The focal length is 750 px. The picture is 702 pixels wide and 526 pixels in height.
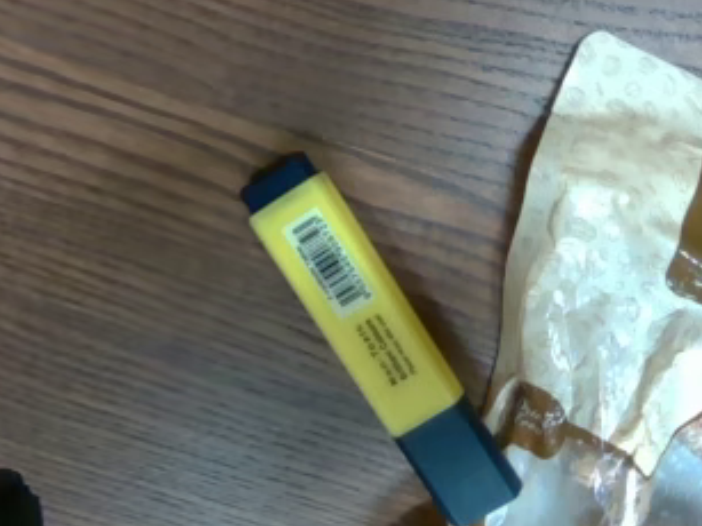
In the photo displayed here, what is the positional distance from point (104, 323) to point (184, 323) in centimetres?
2.4

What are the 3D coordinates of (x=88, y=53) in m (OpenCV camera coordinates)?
(-0.073, -0.059, 0.218)

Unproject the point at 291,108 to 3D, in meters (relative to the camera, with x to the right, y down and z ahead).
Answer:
(-0.016, -0.044, 0.215)

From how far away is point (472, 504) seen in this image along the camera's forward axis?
211mm

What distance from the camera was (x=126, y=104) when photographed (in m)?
0.220

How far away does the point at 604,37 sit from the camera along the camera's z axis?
0.201 meters

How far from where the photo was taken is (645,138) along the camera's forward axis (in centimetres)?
19.6

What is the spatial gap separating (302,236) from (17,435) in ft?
0.380

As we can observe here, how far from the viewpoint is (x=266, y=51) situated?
21.3cm

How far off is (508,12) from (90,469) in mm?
189

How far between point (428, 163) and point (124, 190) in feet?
0.292

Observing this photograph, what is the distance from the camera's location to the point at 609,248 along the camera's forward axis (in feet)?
0.630

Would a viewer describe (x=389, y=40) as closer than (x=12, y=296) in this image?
Yes

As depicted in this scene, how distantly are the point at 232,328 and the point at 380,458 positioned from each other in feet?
0.203

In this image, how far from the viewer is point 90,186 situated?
0.226 meters

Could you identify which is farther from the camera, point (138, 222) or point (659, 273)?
point (138, 222)

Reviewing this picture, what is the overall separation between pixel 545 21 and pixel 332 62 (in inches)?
2.41

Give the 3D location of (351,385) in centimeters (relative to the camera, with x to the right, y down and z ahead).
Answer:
(0.1, 3.8, 23.1)

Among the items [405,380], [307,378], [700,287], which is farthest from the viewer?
[307,378]

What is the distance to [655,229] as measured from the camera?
0.619 ft

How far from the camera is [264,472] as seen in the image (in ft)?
0.787

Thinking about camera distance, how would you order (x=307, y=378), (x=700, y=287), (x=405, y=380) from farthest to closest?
(x=307, y=378), (x=405, y=380), (x=700, y=287)
